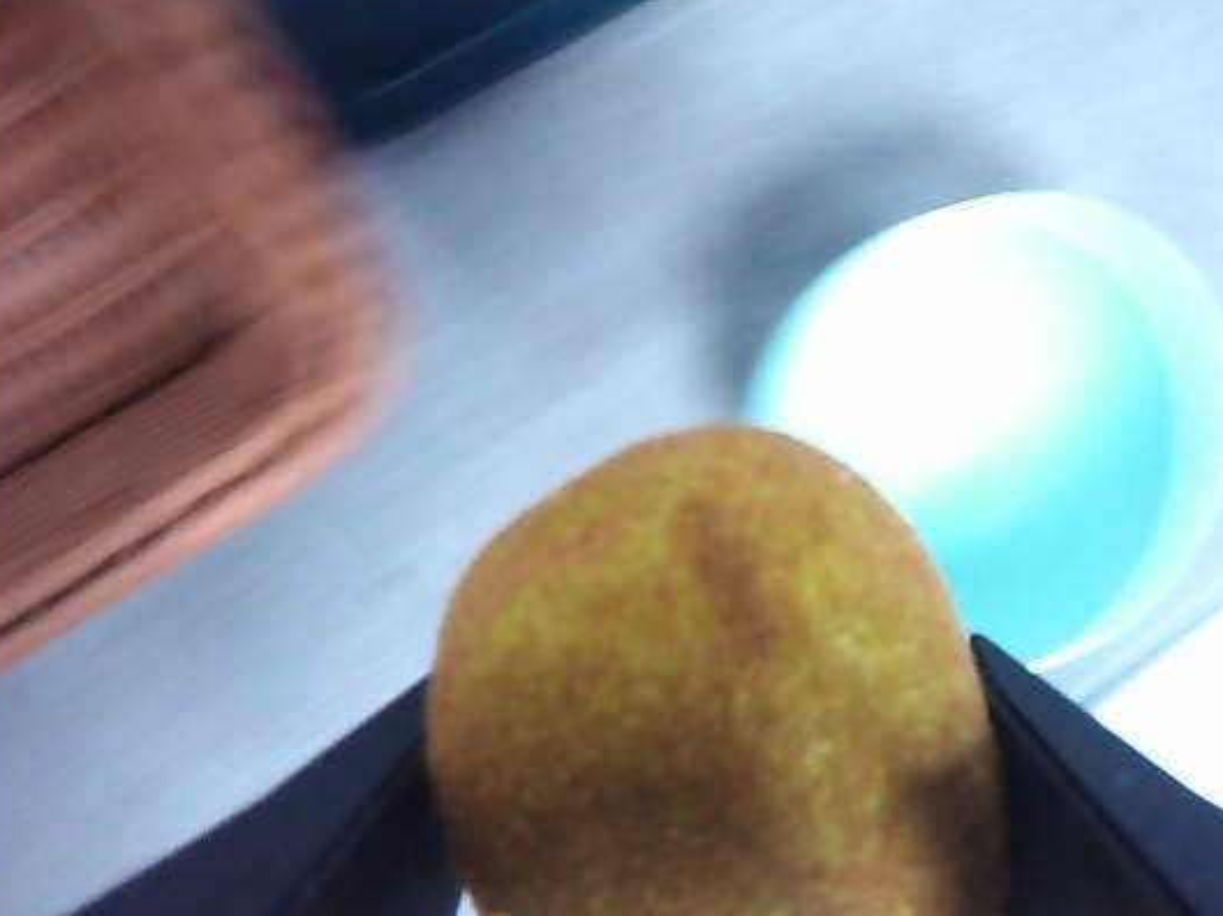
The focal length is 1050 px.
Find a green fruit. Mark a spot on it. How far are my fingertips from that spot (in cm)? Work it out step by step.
Where the fingertips would meet: pixel (740, 670), depth ≈ 12.3 cm
Green fruit: pixel (710, 752), depth ≈ 8.1 cm
Ahead = object depth − fingertip depth = 8.1 − 12.3 = -4.2 cm
Right of the fingertips ≈ -0.3 cm
Down from the fingertips ≈ -0.4 cm
Distance = √(ahead² + right² + down²) = √((-4.2)² + (-0.3)² + (-0.4)²) = 4.2 cm
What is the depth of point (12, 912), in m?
0.267
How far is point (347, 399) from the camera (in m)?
0.215
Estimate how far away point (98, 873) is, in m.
0.272
